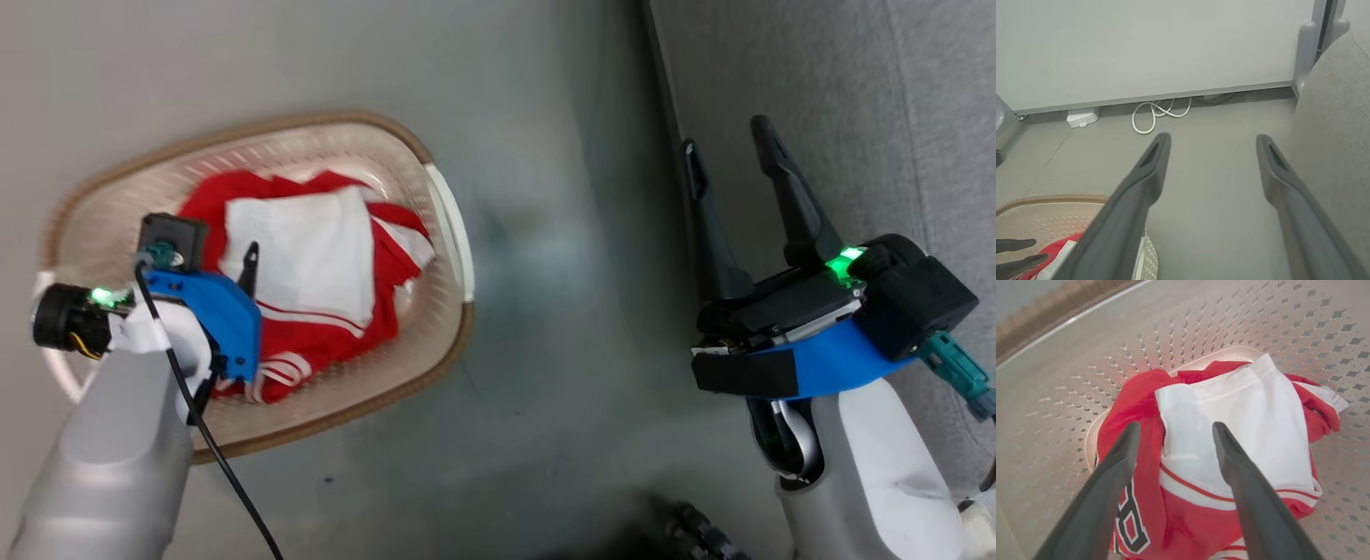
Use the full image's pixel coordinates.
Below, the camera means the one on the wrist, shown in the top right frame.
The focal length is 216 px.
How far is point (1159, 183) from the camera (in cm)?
8.7
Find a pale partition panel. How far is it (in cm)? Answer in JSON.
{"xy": [1133, 38], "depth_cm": 53.6}
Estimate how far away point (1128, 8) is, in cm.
48.5
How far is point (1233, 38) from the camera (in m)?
0.537
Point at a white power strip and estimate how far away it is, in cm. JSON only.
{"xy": [1083, 117], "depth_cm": 71.3}
